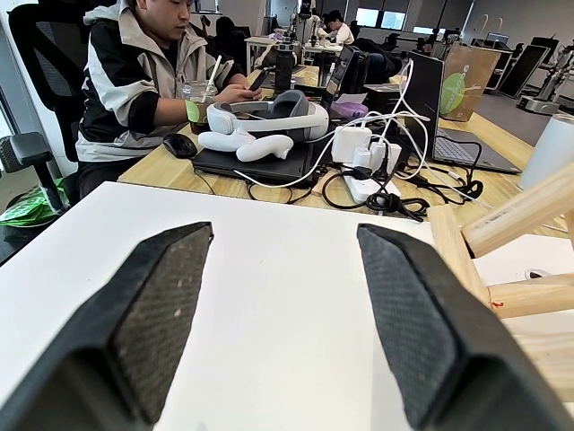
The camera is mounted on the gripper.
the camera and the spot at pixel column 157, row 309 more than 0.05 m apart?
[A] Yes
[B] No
A
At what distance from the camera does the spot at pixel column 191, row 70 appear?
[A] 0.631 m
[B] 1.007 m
B
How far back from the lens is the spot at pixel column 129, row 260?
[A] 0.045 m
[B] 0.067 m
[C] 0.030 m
B
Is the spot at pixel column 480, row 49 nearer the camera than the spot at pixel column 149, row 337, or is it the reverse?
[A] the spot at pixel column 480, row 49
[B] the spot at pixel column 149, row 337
B
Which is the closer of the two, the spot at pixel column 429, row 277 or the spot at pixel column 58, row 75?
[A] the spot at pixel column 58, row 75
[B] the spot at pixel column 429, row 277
B
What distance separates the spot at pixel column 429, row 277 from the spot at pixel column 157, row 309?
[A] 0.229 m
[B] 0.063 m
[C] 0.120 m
B
